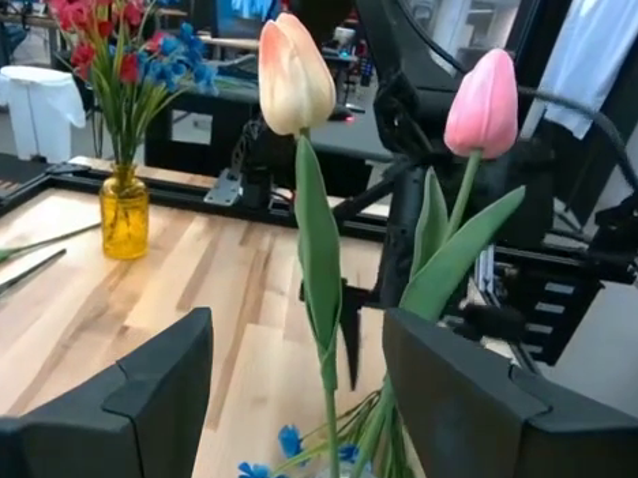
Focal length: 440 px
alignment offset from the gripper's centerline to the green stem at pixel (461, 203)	Right 8 centimetres; up 1 centimetre
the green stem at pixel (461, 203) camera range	20 centimetres
